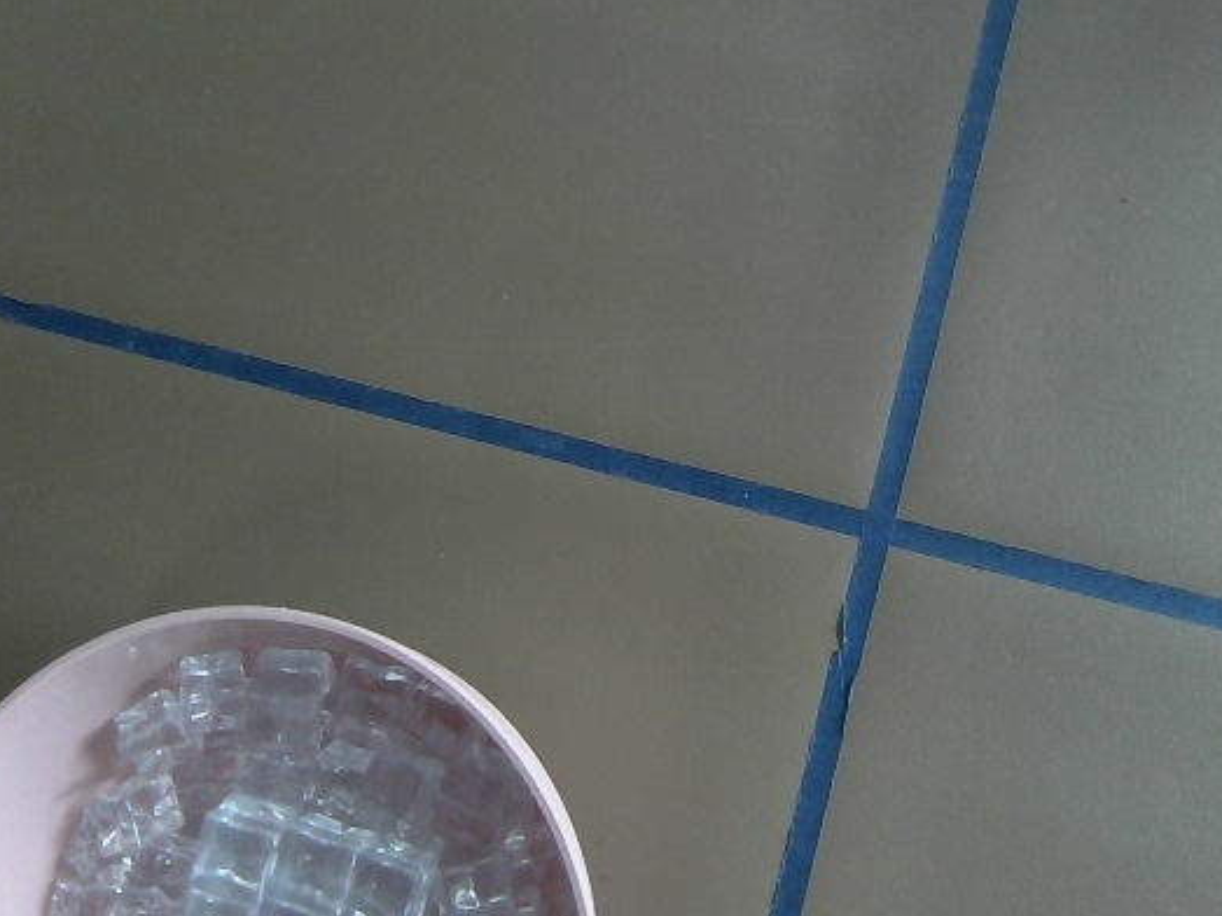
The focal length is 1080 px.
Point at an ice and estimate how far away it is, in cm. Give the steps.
Pixel: (155, 739)
Opposite edges: (117, 746), (184, 721)
Size in the image = √((184 - 117)² + (746 - 721)²) = 72 px
Physical size ≈ 2.1 cm
Depth = focal length · physical size / size in the image = 1080 · 2.1 / 72 = 31.5 cm
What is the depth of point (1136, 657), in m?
0.368
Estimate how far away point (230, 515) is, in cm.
40.2
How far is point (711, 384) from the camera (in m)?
0.392
